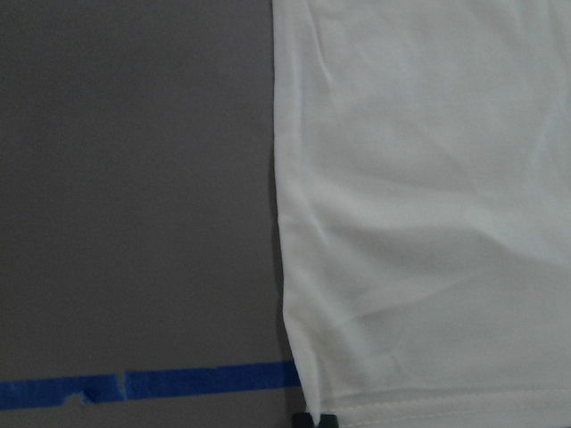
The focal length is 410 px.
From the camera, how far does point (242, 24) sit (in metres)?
0.154

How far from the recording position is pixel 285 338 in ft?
0.524

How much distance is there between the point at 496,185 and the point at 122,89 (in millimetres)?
152

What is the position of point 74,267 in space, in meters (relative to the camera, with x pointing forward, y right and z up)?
(0.148, -0.075, -0.018)

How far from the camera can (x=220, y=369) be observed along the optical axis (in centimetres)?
15.7

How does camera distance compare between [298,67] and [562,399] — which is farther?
[562,399]

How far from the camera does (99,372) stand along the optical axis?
150 mm

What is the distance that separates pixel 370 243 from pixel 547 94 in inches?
3.98

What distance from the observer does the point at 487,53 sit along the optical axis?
0.565 ft

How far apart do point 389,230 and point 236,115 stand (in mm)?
74

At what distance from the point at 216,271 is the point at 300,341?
42 mm

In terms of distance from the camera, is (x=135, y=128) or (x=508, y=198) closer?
(x=135, y=128)

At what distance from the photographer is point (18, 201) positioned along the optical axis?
0.145 m

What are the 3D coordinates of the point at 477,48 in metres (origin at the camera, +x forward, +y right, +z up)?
(0.171, 0.079, 0.070)

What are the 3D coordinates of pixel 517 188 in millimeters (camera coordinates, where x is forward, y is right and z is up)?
(175, 98, 12)

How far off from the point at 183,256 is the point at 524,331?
0.474 ft

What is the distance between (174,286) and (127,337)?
0.081 ft

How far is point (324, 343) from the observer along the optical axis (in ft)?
0.528

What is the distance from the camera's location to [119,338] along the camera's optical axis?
5.93 inches

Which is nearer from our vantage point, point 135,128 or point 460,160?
point 135,128

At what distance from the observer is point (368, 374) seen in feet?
0.539
